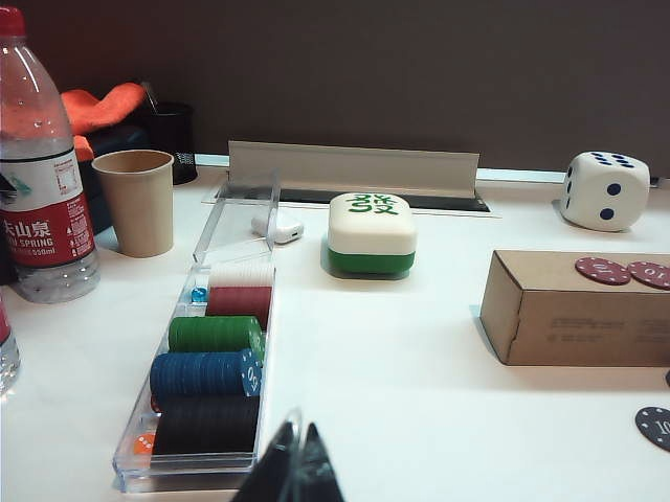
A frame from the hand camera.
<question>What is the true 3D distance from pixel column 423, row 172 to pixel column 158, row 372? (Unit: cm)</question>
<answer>About 51.4cm, straight-line.</answer>
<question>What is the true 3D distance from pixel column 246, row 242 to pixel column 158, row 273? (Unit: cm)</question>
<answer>About 10.1cm, straight-line.</answer>
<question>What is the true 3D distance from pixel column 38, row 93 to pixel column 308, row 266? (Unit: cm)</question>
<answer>About 26.6cm, straight-line.</answer>
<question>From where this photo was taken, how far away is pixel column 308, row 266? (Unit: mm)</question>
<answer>About 486mm.</answer>
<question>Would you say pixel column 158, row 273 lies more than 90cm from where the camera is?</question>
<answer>no</answer>
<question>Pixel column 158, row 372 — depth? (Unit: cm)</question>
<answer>It's about 28.4cm away.</answer>
